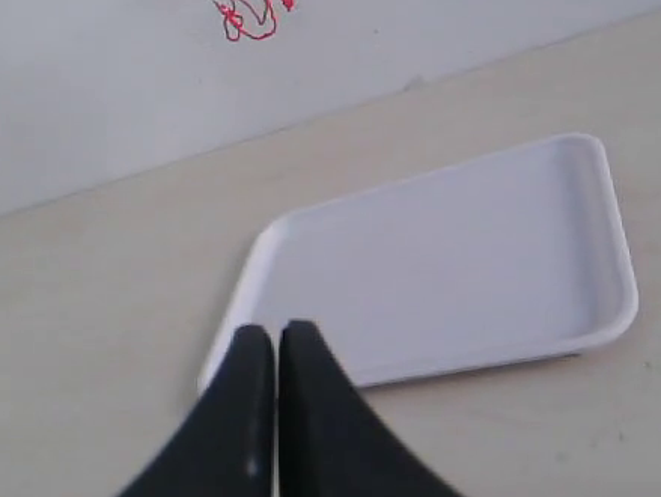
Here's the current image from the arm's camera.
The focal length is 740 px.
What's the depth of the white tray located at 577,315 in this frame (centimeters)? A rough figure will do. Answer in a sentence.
Measured from the camera, the white tray located at 577,315 is 40 cm away.
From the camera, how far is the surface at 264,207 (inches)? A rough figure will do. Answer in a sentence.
The distance between the lens and the surface at 264,207 is 26 in.
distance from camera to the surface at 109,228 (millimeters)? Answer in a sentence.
From where the picture was taken, the surface at 109,228 is about 793 mm away.
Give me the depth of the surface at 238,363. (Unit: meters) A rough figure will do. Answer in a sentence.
Measured from the camera, the surface at 238,363 is 0.10 m away.
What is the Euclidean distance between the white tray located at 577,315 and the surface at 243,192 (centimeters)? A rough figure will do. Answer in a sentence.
The actual distance between the white tray located at 577,315 and the surface at 243,192 is close to 38 cm.
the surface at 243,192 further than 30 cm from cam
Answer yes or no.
yes
